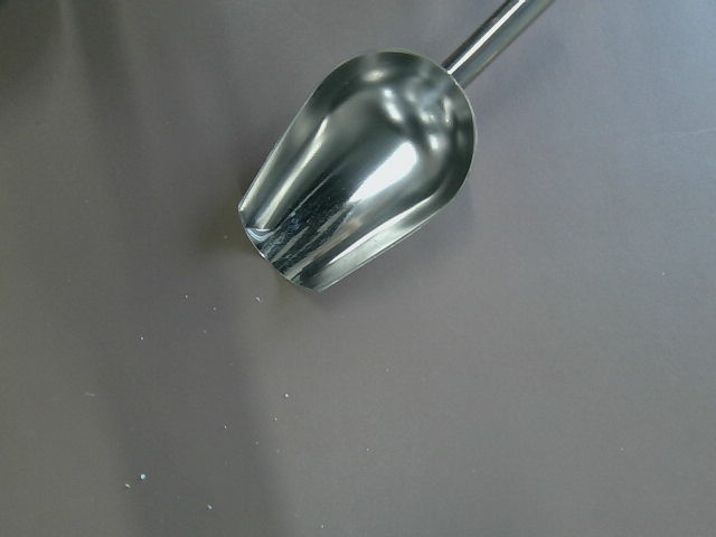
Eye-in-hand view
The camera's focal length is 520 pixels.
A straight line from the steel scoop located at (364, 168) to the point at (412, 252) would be 6.4 cm long.
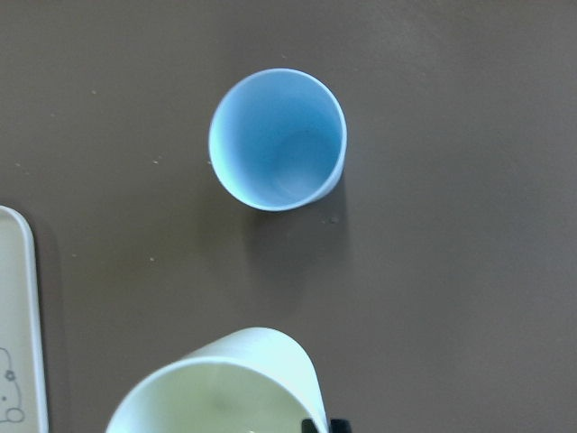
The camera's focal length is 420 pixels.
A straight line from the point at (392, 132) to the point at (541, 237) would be 13.0 cm long.
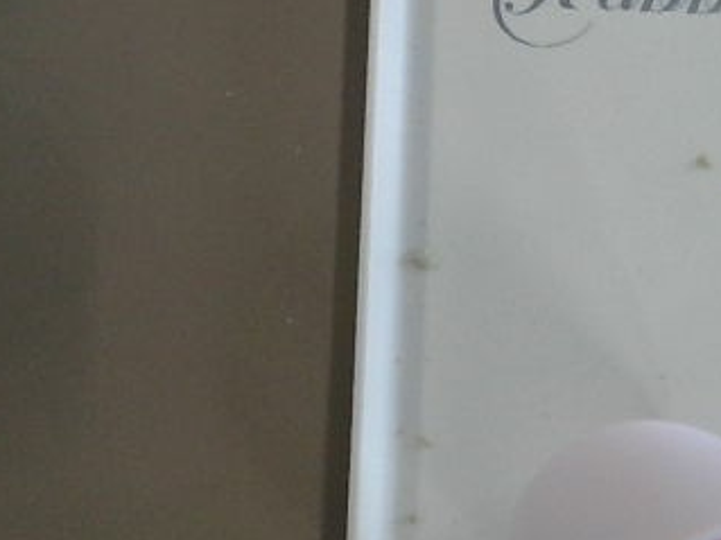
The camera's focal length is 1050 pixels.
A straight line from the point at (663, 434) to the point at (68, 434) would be 13.6 cm long.
